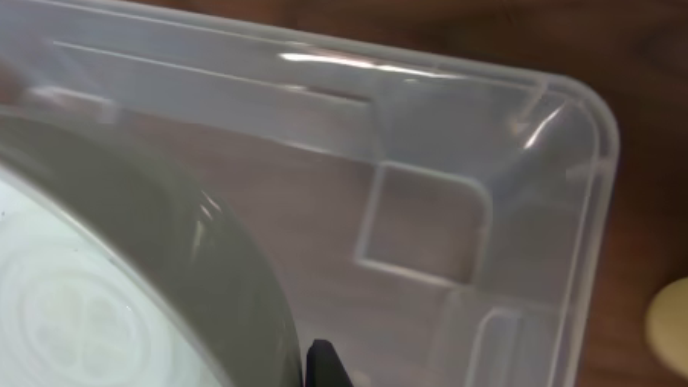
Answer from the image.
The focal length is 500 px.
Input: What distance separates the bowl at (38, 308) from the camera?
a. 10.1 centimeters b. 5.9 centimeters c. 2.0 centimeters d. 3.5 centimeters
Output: a
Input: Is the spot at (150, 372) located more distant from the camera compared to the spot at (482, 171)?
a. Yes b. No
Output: b
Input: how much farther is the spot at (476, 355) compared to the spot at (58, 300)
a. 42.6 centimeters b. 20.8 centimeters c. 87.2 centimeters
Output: b
